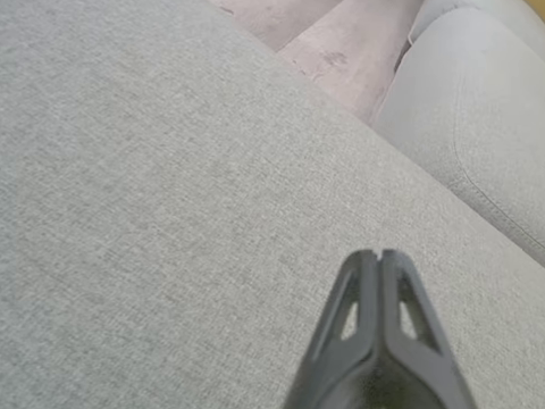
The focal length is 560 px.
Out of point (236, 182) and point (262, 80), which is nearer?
point (236, 182)

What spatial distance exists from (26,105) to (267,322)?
0.402 feet

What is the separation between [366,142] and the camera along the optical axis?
1.274 ft

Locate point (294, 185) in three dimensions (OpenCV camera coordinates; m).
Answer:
(0.011, -0.009, 0.282)

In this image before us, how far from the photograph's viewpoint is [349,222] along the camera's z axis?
0.935 ft

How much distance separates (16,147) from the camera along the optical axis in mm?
212

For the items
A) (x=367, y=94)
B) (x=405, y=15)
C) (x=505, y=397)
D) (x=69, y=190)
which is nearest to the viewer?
(x=69, y=190)

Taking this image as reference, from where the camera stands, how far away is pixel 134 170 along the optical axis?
23.2 centimetres

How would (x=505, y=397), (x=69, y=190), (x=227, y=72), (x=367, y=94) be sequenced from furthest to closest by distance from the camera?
(x=367, y=94), (x=227, y=72), (x=505, y=397), (x=69, y=190)

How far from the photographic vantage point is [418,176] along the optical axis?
0.408 meters

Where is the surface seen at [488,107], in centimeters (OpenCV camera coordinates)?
(30.1, -13.8, 74.7)

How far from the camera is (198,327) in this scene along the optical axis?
19.3 cm

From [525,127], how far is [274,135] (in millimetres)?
569

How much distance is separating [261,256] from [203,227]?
2.6 cm

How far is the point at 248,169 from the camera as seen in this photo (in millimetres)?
272

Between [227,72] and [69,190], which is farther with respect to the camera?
[227,72]

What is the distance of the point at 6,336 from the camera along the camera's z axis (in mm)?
162

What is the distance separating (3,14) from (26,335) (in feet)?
0.541

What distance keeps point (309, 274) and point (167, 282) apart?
0.214 ft

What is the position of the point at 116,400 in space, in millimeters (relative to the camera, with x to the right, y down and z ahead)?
(-43, 55, 164)

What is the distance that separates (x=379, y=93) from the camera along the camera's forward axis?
1553 mm

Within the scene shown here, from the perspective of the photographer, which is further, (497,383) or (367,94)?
(367,94)

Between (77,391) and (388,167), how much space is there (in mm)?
264
